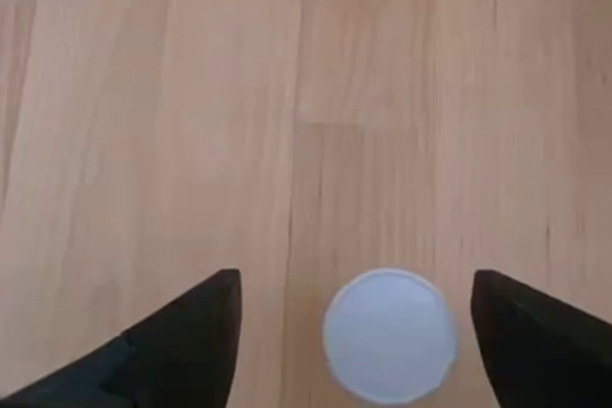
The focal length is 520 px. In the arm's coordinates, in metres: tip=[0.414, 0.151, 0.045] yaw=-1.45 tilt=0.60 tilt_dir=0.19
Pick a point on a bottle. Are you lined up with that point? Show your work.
Bottle: pixel (390, 337)
Going straight down, the gripper lands at: (365, 305)
Gap right in the image ≈ 0.004 m
Gap up in the image ≈ -0.007 m
Image right, in the arm's axes = (cos(yaw), sin(yaw)) = (cos(-1.45), sin(-1.45)) = (0.121, -0.993)
Image up, in the arm's axes = (-sin(yaw), cos(yaw)) = (0.993, 0.121)
Move = gap right · image right + gap up · image up = 0.004 · (0.121, -0.993) + (-0.007) · (0.993, 0.121) = (-0.006, -0.005) m
Goal = tip + move = (0.414, 0.151) + (-0.006, -0.005) = (0.408, 0.146) m
Length of the move = √((-0.006)² + (-0.005)²) = 0.008 m
Lined up (within 0.02 m)? 0.008 < 0.02, so yes
